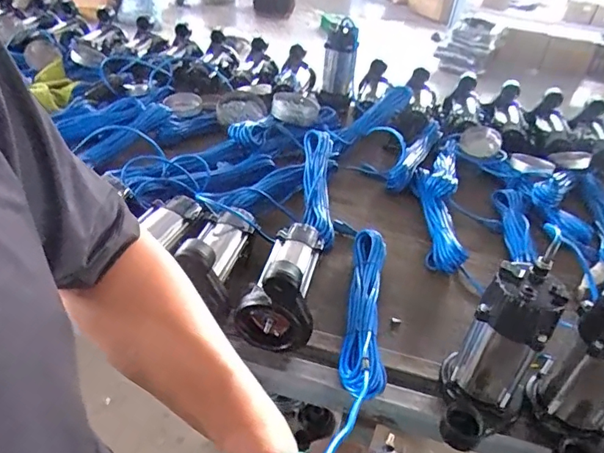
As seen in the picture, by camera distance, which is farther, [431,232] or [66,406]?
[431,232]

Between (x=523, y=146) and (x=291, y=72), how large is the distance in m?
0.801

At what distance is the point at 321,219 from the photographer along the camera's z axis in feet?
3.219

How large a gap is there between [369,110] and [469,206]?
465mm

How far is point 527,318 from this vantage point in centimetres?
57.0

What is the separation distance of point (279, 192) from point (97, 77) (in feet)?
2.924

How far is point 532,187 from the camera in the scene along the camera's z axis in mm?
1139

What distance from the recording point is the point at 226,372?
13.41 inches

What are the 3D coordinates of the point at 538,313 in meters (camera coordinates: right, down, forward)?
(0.290, 0.107, 0.571)

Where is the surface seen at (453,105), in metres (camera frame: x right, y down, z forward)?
(0.477, -0.380, 1.468)

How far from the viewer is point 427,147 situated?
130.3 cm

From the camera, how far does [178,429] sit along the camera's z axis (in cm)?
147.0

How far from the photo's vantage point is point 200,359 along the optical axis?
0.350m

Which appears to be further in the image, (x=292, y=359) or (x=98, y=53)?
(x=98, y=53)

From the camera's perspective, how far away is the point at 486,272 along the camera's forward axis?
1.011m

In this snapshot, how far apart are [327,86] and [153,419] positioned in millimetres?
1232

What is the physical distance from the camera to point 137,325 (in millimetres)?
370

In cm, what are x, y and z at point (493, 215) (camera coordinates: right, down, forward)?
(46.7, -2.6, 113.8)

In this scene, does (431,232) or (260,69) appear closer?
(431,232)

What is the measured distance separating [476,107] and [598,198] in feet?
1.627

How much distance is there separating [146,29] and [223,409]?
5.856ft

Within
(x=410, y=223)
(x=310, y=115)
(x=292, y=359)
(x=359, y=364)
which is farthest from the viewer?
(x=310, y=115)

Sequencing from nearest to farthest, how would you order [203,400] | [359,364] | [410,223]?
[203,400], [359,364], [410,223]
